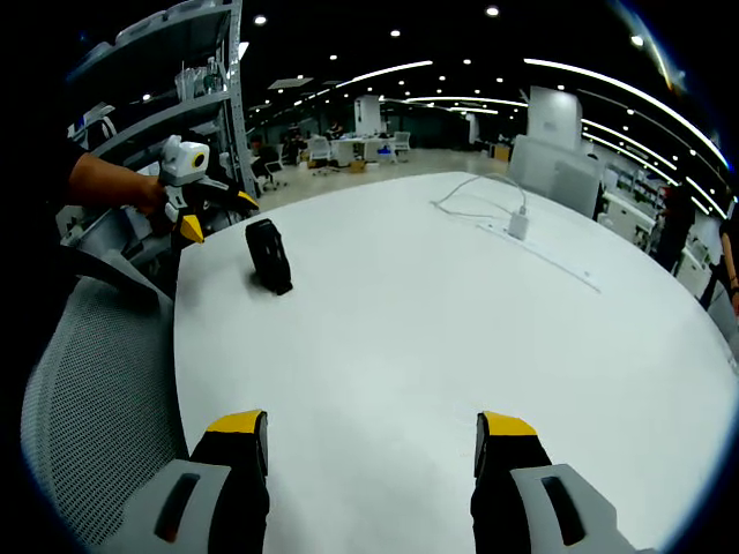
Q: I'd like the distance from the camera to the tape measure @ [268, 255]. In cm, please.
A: 29.7 cm.
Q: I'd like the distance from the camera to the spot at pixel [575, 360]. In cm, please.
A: 20.1 cm.
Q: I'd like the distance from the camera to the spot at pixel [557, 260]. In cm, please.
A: 36.8 cm.
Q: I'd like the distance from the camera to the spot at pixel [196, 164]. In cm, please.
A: 26.4 cm.
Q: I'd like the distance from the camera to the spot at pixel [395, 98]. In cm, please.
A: 447.2 cm.
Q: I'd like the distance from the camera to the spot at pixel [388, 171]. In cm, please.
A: 377.7 cm.
